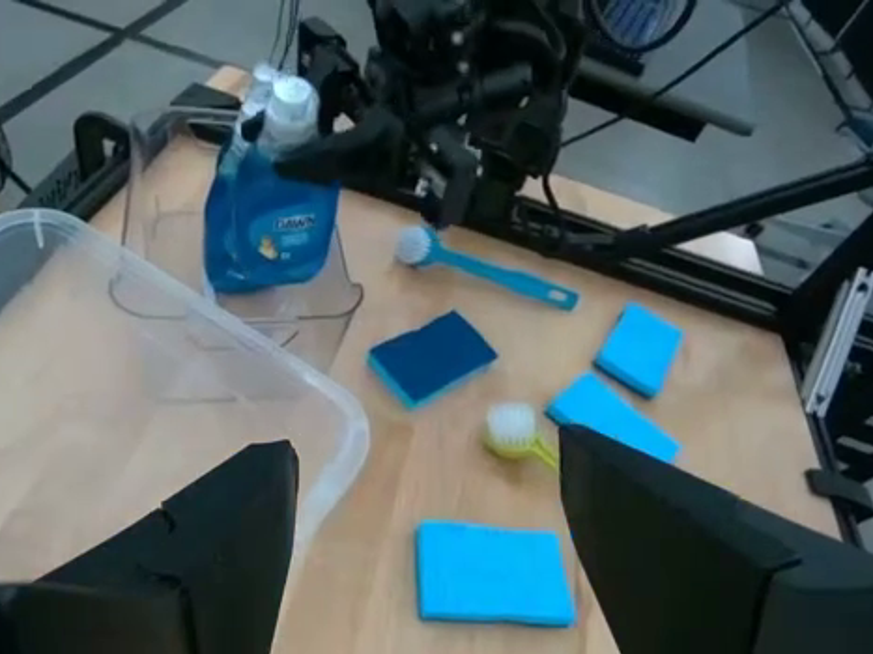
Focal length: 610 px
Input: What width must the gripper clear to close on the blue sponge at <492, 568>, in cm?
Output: I'd estimate 6.1 centimetres.
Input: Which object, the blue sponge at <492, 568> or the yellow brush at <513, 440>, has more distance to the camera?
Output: The yellow brush is more distant.
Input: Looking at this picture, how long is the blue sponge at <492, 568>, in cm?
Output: It's about 10.3 centimetres long.
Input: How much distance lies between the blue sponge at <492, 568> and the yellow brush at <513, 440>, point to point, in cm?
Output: I get 10.3 centimetres.
